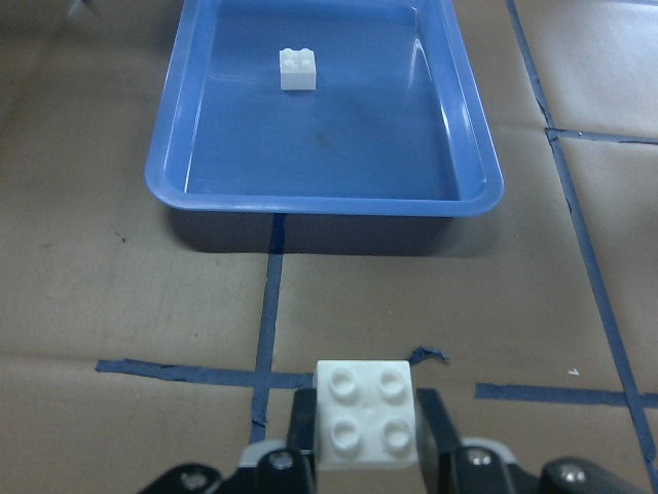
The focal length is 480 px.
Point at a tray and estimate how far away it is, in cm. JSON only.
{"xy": [329, 202], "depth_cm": 33.5}
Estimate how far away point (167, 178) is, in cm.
33.9
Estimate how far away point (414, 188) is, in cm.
39.1
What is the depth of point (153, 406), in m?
0.285
